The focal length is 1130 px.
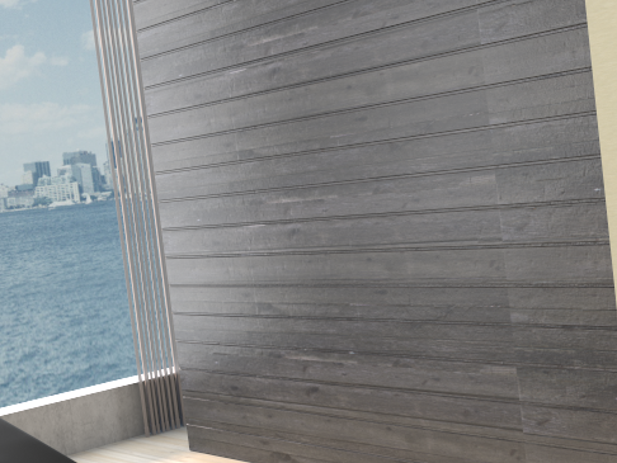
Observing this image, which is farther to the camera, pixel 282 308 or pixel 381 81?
pixel 282 308

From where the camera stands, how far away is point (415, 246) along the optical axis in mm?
3839

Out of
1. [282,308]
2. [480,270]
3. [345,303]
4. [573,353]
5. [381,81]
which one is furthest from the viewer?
[282,308]

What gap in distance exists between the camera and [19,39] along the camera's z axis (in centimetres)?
3322

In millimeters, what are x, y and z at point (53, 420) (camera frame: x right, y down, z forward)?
(-1183, 881, 5290)

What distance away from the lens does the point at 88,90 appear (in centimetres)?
3359

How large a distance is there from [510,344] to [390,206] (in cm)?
67

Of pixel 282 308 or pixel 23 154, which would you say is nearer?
pixel 282 308

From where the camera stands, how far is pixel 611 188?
2156mm

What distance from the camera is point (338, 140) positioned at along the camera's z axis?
4.08m

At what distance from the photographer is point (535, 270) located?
3.45m

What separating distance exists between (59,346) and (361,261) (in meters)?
30.8

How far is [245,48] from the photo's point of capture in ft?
14.5

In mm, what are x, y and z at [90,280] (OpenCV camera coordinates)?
(-6461, 1474, 33762)

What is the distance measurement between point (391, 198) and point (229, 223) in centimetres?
99

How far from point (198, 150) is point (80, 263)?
29.6 metres

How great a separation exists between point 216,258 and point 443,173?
4.54ft

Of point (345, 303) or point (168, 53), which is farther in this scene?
point (168, 53)

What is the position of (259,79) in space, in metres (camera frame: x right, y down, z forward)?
(-0.19, -0.59, 4.39)

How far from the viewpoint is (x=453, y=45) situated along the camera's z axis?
3593mm

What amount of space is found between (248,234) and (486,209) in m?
1.29

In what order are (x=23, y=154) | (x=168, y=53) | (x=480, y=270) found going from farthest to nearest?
(x=23, y=154), (x=168, y=53), (x=480, y=270)

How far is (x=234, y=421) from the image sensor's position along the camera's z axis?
15.8 feet
